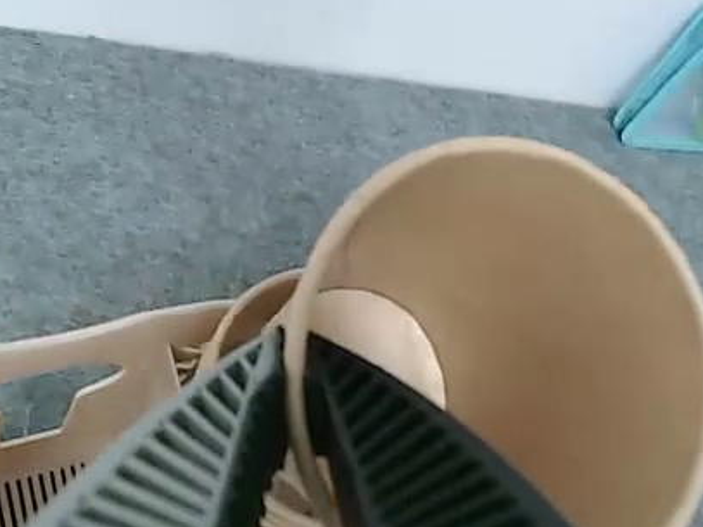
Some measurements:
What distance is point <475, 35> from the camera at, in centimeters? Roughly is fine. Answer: Somewhere near 50 cm.
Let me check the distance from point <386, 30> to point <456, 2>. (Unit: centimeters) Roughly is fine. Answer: Best guess: 5 cm.
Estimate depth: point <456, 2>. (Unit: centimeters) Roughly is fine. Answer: Roughly 48 cm.
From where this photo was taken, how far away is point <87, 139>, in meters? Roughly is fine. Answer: I'd estimate 0.40 m.
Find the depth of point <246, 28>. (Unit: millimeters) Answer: 464 mm from the camera.
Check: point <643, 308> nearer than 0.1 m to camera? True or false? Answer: False.
